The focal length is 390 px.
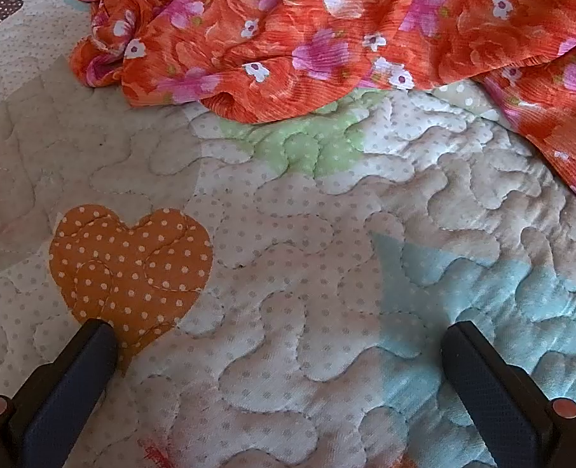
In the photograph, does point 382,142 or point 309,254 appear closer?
point 309,254

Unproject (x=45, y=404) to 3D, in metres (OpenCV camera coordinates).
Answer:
(-0.052, 0.038, 0.066)

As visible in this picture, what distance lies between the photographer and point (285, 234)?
5.07 inches

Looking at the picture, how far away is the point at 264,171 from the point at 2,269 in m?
0.104

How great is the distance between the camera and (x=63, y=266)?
0.115 m

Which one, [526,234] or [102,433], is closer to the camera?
[102,433]

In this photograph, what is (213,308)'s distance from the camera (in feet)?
0.373

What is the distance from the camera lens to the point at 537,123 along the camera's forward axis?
13.8 cm

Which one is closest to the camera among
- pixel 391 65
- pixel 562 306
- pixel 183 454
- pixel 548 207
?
pixel 183 454

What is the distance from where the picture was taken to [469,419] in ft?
0.312

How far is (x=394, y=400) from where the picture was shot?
0.328 ft

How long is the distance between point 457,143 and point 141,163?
0.131 m

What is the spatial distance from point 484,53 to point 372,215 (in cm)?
8.4

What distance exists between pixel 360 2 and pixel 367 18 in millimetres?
11

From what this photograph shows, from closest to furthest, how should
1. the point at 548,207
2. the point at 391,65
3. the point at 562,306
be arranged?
the point at 562,306, the point at 548,207, the point at 391,65

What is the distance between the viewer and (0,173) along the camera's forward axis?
13.0 cm

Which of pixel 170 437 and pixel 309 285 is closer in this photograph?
pixel 170 437

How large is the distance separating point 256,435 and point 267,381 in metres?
0.016

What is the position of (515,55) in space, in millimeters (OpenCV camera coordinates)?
(90, -69, 123)

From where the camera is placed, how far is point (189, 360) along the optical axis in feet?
0.342

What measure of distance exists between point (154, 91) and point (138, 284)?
0.081 m

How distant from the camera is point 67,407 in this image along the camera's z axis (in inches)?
2.94

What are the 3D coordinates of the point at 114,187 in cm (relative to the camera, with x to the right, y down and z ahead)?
(-6.4, -1.7, 13.4)
